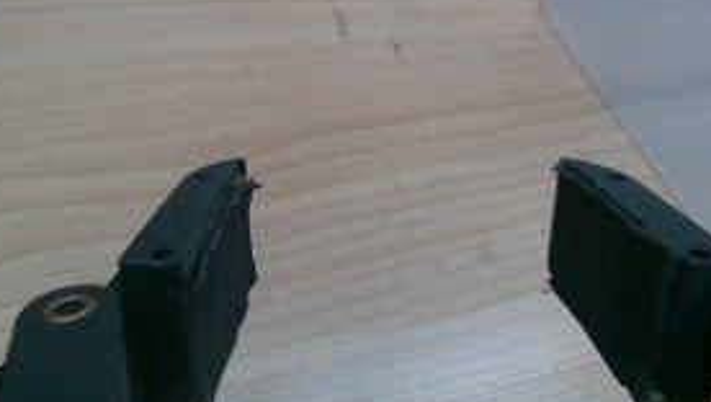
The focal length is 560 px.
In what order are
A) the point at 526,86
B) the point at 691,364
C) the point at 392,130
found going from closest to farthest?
the point at 691,364 < the point at 392,130 < the point at 526,86

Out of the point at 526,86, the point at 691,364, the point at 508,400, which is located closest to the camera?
the point at 691,364

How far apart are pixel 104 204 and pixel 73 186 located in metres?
0.013

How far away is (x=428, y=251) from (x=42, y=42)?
6.77 inches

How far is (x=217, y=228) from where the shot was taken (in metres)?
0.082

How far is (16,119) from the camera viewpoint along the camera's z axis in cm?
19.2

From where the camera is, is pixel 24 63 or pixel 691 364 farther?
pixel 24 63

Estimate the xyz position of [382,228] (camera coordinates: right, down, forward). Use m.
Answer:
(0.009, 0.009, 0.183)

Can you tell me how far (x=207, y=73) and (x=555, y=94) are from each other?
0.141 meters

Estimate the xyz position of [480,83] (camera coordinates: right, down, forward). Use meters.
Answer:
(0.051, -0.048, 0.228)

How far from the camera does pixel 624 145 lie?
21.8 cm

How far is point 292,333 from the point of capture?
15.9 centimetres

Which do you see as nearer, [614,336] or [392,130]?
[614,336]

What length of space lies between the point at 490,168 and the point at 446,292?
0.177 feet

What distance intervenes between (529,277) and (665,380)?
102 millimetres

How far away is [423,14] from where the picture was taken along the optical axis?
0.252m

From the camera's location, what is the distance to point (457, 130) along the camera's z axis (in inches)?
8.34

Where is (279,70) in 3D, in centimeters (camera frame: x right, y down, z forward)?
(-3.0, -5.2, 22.0)

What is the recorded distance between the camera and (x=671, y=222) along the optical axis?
0.079 meters

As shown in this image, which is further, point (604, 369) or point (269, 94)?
point (269, 94)

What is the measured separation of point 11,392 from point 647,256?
7.8cm

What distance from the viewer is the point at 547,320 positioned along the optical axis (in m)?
0.170

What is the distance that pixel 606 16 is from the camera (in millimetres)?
222
